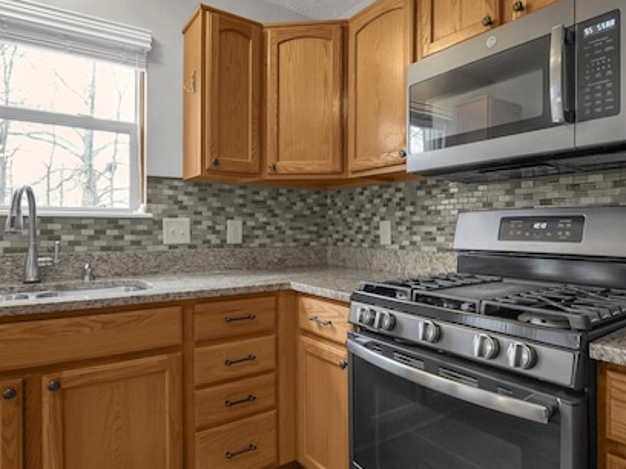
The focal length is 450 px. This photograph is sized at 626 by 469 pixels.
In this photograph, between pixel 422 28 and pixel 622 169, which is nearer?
pixel 622 169

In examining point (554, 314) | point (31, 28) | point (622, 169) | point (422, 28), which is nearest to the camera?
point (554, 314)

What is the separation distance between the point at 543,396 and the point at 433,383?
11.8 inches

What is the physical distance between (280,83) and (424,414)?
171 centimetres

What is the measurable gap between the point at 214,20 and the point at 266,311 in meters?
1.39

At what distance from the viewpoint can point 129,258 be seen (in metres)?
2.28

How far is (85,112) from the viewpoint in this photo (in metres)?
2.29

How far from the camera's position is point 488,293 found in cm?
133

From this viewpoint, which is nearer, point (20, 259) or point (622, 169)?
point (622, 169)

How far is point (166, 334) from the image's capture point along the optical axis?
1733mm

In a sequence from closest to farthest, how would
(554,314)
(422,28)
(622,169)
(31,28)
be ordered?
(554,314) → (622,169) → (422,28) → (31,28)

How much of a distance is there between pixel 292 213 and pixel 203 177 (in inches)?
25.1

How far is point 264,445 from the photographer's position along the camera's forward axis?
1.96 metres

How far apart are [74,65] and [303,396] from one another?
1.89 m

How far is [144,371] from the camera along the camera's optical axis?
5.58 ft

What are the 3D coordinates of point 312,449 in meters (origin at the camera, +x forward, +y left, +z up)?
(1.92, 0.00, -0.91)

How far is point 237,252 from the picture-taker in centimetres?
255

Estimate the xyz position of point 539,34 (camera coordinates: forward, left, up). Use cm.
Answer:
(130, -68, 60)

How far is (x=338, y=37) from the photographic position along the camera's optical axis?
2.21 m

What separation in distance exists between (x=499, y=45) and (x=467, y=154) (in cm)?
36

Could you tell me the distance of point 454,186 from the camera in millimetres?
2012

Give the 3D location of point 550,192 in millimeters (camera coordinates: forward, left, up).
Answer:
(1637, -898, 160)

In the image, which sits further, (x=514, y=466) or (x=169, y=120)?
(x=169, y=120)
